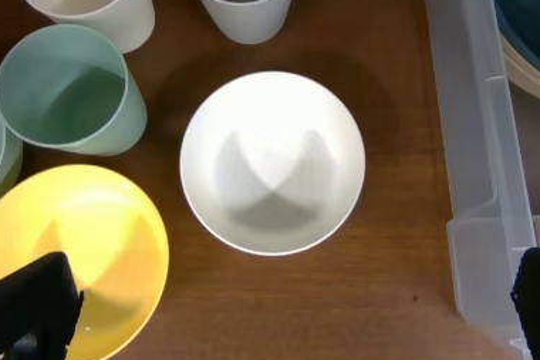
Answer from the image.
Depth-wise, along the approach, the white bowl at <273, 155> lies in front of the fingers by 8.9 inches.
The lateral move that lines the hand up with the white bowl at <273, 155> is 0.8 inches to the left.
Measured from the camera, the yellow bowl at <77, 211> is 12.8 inches away.
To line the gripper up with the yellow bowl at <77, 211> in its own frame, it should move 6.2 inches to the left and 5.3 inches down.
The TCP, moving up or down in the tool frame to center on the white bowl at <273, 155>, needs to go 4.3 inches down.
